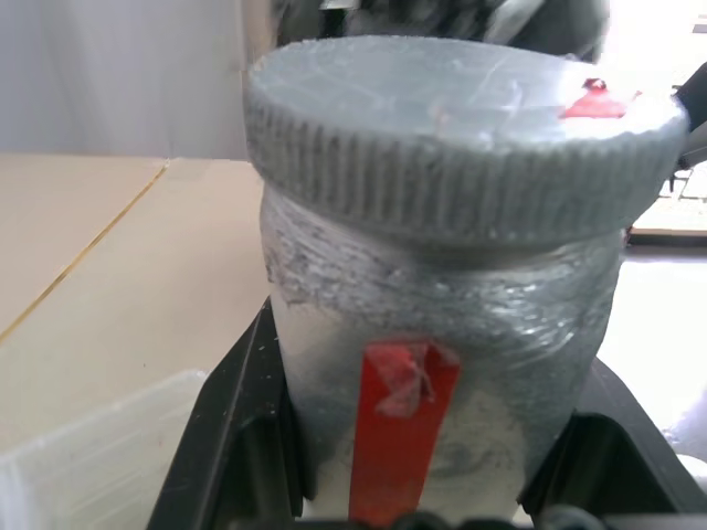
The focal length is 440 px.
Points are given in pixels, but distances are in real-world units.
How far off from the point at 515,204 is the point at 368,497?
0.045 m

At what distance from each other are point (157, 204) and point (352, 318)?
0.492 m

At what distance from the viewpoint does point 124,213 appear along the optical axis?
1.528ft

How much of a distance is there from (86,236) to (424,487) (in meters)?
0.456

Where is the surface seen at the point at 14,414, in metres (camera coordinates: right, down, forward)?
(-0.192, 0.084, 0.243)

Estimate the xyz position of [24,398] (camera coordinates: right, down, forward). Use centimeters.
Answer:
(-19.5, 7.8, 25.4)

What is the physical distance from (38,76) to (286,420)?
102.0 centimetres

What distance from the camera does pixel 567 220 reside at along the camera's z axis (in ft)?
0.165

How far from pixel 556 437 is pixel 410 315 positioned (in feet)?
0.098

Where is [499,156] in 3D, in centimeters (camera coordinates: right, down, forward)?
(1.5, -1.2, 4.6)

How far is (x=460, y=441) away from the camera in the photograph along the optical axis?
0.185 feet

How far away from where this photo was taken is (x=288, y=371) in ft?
0.200

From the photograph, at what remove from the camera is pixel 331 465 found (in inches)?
2.47

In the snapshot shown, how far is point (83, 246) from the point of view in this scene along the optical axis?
1.329 ft

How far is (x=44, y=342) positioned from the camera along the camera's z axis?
0.297 m

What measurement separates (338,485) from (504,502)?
25 mm

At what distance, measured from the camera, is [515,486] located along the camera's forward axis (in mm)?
64

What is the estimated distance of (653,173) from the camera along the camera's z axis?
5.1cm
